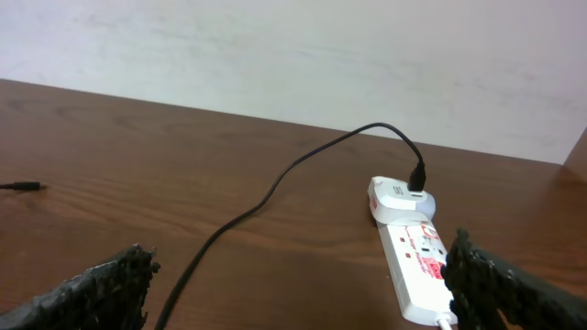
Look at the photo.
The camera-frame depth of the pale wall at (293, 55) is 0.557m.
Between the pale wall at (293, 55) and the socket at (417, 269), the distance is 0.425m.
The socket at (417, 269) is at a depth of 0.287m.
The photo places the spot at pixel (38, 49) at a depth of 0.580m.
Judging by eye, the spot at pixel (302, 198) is 0.401m from the camera.
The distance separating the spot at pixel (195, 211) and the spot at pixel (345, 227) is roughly 0.181m.
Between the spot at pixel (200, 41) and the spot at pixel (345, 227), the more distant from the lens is the spot at pixel (200, 41).
